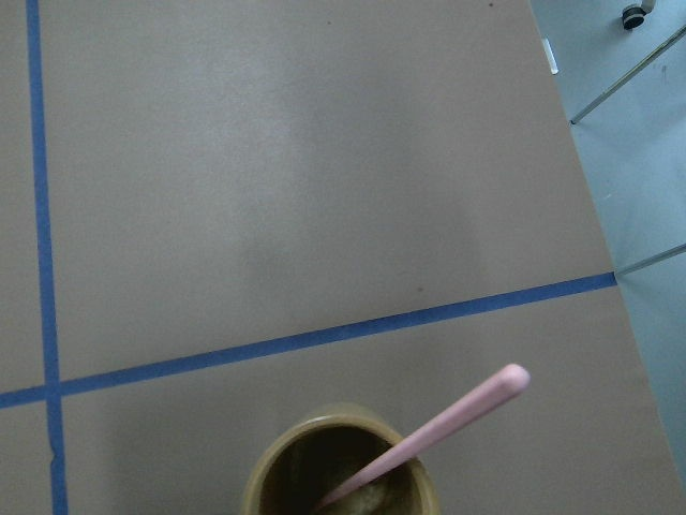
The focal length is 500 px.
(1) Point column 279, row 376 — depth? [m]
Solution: About 0.34 m.
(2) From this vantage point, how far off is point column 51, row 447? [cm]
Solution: About 33 cm.
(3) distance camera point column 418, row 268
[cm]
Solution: About 36 cm.
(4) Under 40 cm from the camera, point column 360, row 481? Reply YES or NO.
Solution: YES.
